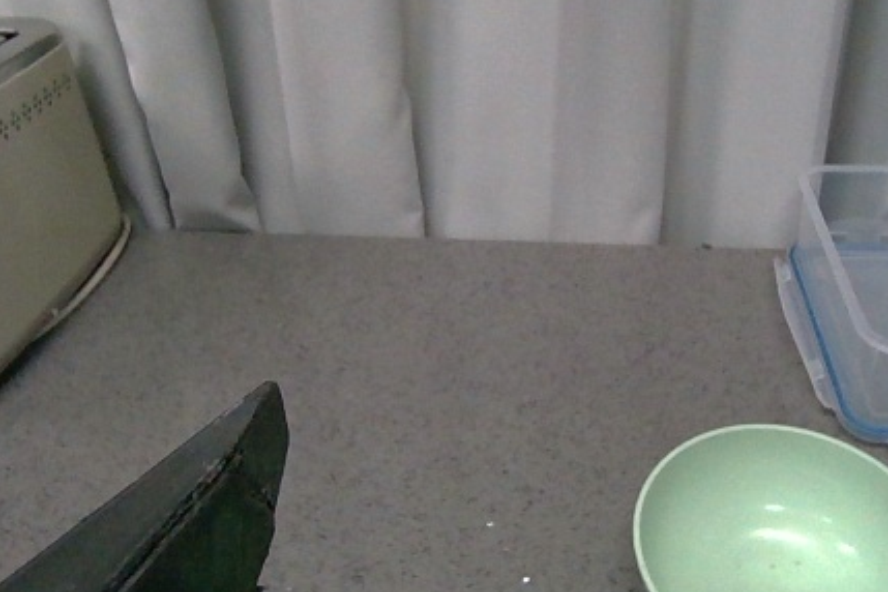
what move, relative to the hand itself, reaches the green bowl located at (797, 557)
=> Right by 11.7 centimetres, then down by 27.8 centimetres, then forward by 19.2 centimetres.
